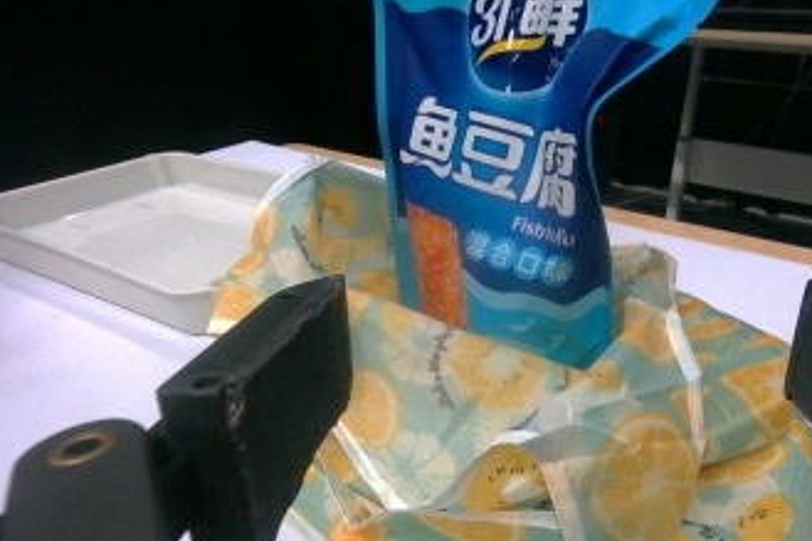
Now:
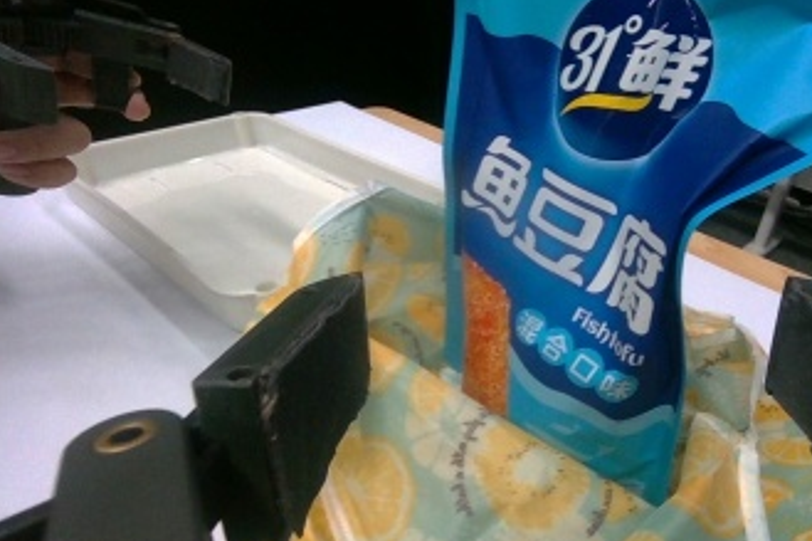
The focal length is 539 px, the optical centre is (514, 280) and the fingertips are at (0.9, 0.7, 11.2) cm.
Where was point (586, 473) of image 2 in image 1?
[545, 361]
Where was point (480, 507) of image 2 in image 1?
[460, 400]
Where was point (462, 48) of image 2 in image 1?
[384, 30]
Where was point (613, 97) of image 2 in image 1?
[516, 41]
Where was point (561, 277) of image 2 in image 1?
[497, 196]
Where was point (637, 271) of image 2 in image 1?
[557, 168]
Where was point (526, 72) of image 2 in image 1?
[442, 38]
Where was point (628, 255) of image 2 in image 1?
[548, 161]
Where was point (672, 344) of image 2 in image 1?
[594, 222]
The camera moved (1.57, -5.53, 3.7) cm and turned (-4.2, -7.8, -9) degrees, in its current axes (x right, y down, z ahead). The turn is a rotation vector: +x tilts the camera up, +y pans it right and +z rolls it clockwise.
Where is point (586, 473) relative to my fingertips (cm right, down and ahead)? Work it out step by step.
In image 1: (545, 361)
Lens distortion: small
Corrected for the turn = (545, 361) rotated by (4.2, 7.8, 9) degrees = (609, 332)
Disparity in y = 332 − 473 = -141 px
Pixels from centre = 332 − 280 = 52 px
Depth = (focal length × move down − pixels from centre × move ahead) / disparity = (539 × (-5.53) − 52 × 3.7) / (-141) = (-2980.67 − 192.4) / (-141) = -3173.07 / (-141) = 22.5 cm
Right of the camera = (x − centre x) × depth / focal length = (586 − 514) × 22.5 / 539 = 3.0 cm
Down from the camera = (y − centre y) × depth / focal length = (473 − 280) × 22.5 / 539 = 8.1 cm
From the fingertips = (right, down, depth) − fingertips = (3.0, 8.1, 22.5) − (0.9, 0.7, 11.2) = (2.1, 7.4, 11.3) cm
Between the fingers? no
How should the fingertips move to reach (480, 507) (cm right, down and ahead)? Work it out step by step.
In image 1: (460, 400)
Lens distortion: small
Corrected for the turn = (460, 400) rotated by (4.2, 7.8, 9) degrees = (519, 355)
Disparity in y = 355 − 507 = -152 px
Pixels from centre = 355 − 280 = 75 px
Depth = (focal length × move down − pixels from centre × move ahead) / disparity = (539 × (-5.53) − 75 × 3.7) / (-152) = (-2980.67 − 277.5) / (-152) = -3258.17 / (-152) = 21.4 cm
Right of the camera = (x − centre x) × depth / focal length = (480 − 514) × 21.4 / 539 = -1.3 cm
Down from the camera = (y − centre y) × depth / focal length = (507 − 280) × 21.4 / 539 = 9.0 cm
From the fingertips = (right, down, depth) − fingertips = (-1.3, 9.0, 21.4) − (0.9, 0.7, 11.2) = (-2.2, 8.3, 10.2) cm
Between the fingers? no
